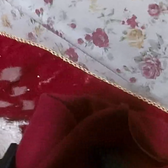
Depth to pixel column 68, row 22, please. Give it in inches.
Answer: It's about 7.7 in away.
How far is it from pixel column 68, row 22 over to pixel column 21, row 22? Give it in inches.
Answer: Just about 3.4 in.
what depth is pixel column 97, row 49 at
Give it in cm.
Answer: That's 19.8 cm.
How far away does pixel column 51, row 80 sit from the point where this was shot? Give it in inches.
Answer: Looks like 7.4 in.
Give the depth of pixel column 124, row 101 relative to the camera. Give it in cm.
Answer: The depth is 19.3 cm.
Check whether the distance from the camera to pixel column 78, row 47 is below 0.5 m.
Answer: yes
